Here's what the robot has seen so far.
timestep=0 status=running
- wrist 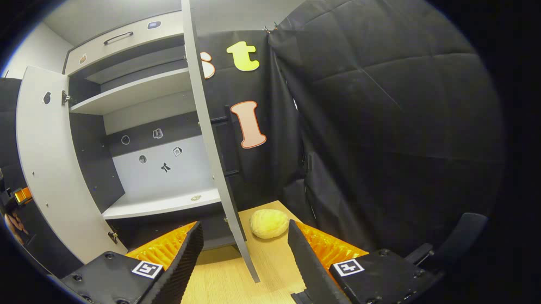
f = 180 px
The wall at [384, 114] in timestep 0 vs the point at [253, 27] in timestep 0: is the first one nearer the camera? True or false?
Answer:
true
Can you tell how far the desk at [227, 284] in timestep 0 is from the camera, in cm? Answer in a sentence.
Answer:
It's 43.0 cm away.
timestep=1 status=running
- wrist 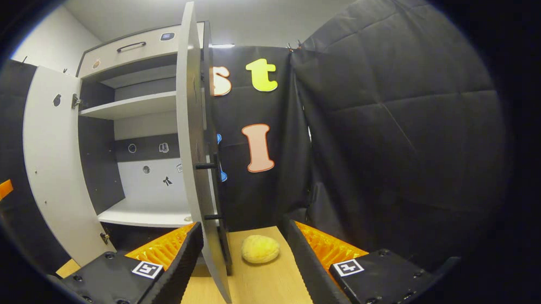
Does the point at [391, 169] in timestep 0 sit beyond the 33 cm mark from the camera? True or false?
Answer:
true
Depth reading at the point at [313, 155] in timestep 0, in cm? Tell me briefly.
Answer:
100.6 cm from the camera.
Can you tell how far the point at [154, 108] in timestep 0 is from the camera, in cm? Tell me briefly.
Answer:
Depth: 58.5 cm.
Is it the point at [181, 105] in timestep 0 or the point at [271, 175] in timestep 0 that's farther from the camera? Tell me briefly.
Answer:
Probably the point at [271, 175] in timestep 0.
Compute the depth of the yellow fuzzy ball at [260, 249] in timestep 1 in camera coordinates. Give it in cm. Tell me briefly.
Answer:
About 59.4 cm from the camera.
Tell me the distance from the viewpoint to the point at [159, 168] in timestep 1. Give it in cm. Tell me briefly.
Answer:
Looks like 63.5 cm.
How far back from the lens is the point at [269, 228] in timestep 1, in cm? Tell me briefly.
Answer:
Looks like 92.7 cm.
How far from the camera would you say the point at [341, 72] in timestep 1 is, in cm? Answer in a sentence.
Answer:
It's about 64.8 cm away.
